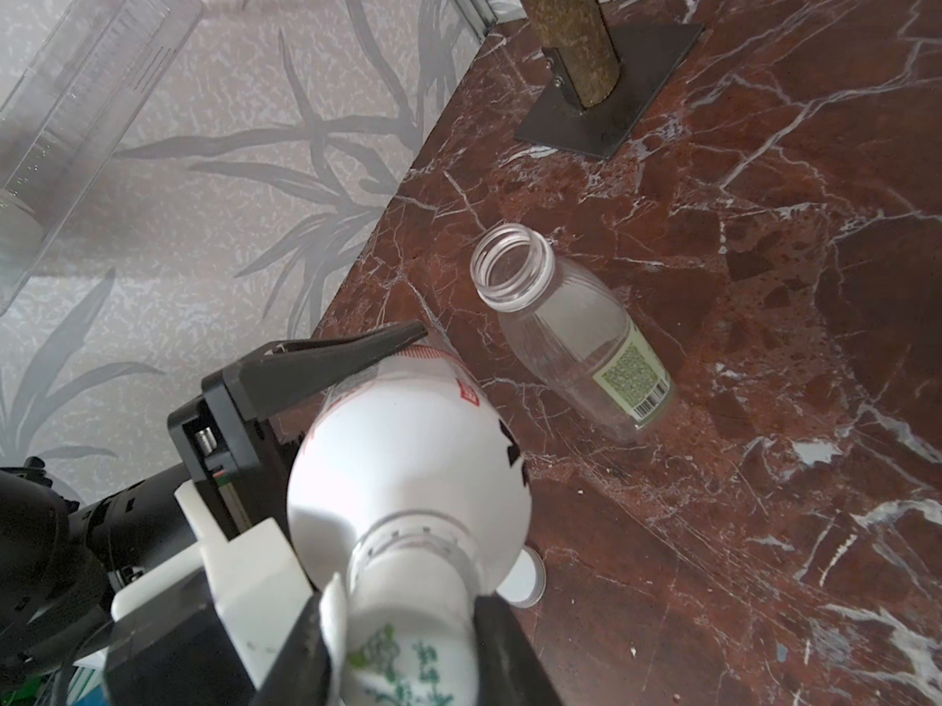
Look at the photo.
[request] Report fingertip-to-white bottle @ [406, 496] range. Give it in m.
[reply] 0.03
